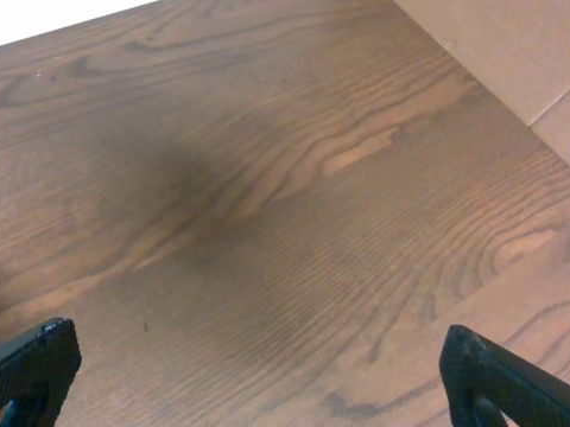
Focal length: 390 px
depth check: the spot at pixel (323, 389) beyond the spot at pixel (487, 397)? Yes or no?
yes

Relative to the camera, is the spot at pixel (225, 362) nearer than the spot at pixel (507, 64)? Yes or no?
yes

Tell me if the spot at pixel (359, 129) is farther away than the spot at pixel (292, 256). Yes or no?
yes

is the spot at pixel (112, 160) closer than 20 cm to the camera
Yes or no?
no

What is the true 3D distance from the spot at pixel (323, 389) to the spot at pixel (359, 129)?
29.1 cm

